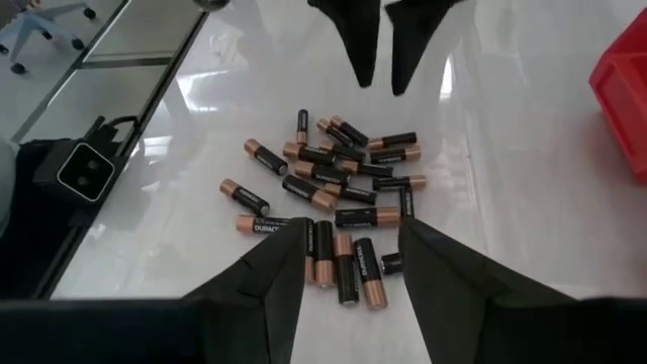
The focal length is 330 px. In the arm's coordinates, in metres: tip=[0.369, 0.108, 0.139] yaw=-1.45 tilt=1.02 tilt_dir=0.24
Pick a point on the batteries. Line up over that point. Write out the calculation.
Batteries: at (344, 192)
Spot straight below the gripper: (375, 329)
Offset right in the picture ≈ -0.015 m
Offset up in the picture ≈ 0.103 m
Picture right, in the arm's axes = (cos(yaw), sin(yaw)) = (cos(-1.45), sin(-1.45)) = (0.121, -0.993)
Picture up, in the arm's axes = (-sin(yaw), cos(yaw)) = (0.993, 0.121)
Move = offset right · picture right + offset up · picture up = -0.015 · (0.121, -0.993) + 0.103 · (0.993, 0.121) = (0.100, 0.027) m
New position = tip + move = (0.369, 0.108) + (0.100, 0.027) = (0.469, 0.135) m
Distance to move = √(0.100² + 0.027²) = 0.104 m
Lined up to begin with (within 0.02 m)? 0.104 ≥ 0.02, so no
